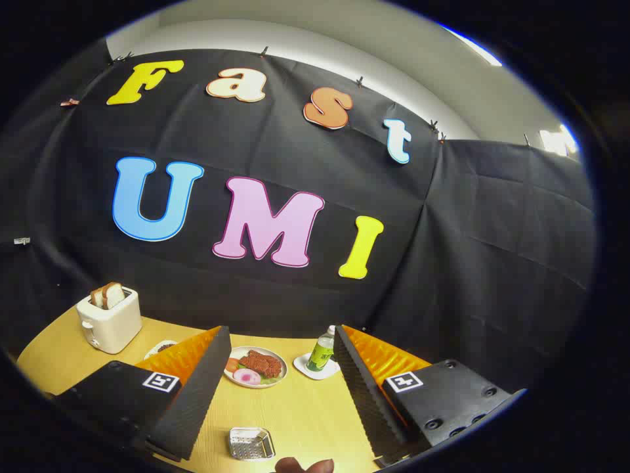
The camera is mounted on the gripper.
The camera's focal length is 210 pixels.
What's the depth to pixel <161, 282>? About 57.2 cm.
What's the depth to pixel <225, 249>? About 63.4 cm.
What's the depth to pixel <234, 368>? About 46.1 cm.
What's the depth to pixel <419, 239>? About 91.7 cm.
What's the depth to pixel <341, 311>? About 87.1 cm.
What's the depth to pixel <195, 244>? About 59.5 cm.
